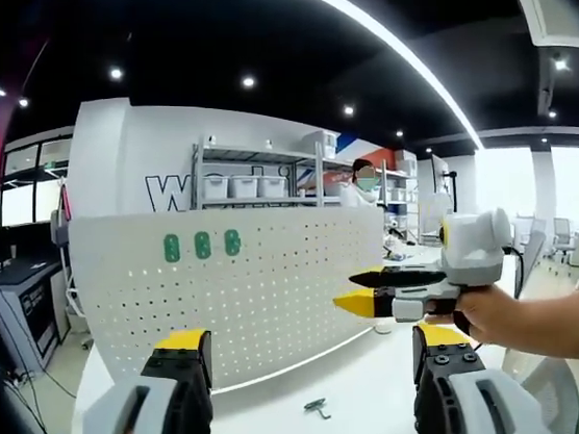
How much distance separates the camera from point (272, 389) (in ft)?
1.163

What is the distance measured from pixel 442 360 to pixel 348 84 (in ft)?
11.006

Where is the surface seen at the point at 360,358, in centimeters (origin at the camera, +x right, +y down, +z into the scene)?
(16.9, 34.7, 43.8)

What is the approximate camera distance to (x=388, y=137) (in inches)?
173.89

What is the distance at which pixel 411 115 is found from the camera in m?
3.396

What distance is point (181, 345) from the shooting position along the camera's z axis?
85mm

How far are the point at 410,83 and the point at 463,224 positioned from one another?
342.0 cm

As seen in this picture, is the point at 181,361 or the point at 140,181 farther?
the point at 140,181

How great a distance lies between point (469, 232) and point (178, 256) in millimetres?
382

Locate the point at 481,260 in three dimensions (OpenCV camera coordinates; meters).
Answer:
(0.173, 0.038, 0.140)

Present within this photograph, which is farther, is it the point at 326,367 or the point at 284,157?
the point at 284,157

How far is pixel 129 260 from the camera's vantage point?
0.896ft

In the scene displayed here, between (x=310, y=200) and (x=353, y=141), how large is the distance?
2081 millimetres

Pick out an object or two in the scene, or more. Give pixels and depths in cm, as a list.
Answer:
- small metal hook [315, 407]: 29.7 cm
- white bench [355, 410]: 27.2 cm

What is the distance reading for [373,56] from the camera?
1999 mm

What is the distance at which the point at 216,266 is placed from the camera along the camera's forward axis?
0.350 metres

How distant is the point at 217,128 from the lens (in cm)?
266.4

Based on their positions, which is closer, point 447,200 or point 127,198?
point 127,198
